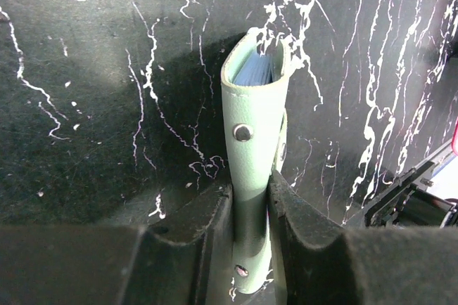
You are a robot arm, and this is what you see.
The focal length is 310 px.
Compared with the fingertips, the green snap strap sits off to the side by 0.2 centimetres to the right.
